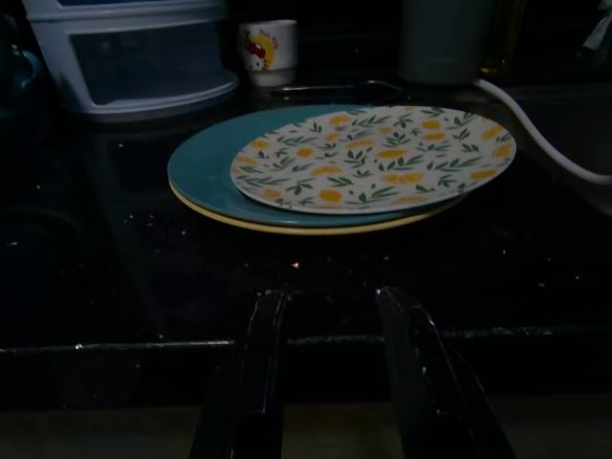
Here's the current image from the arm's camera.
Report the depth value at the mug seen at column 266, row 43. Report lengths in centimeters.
approx. 54.2 cm
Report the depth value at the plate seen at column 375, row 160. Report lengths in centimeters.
approx. 28.4 cm
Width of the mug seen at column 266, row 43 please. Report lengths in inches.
approx. 3.2 in
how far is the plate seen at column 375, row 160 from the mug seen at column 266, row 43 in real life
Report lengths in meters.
approx. 0.349 m
